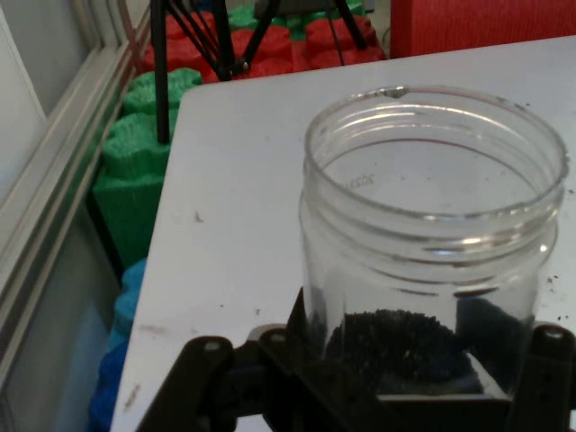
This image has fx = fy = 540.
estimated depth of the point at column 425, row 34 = 75 cm
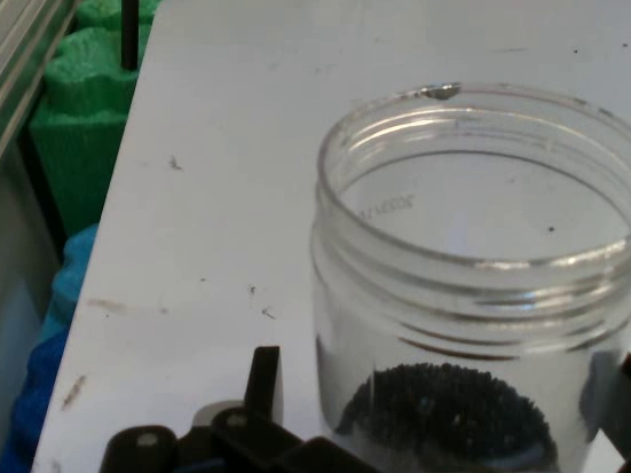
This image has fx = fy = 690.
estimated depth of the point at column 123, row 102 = 66 cm
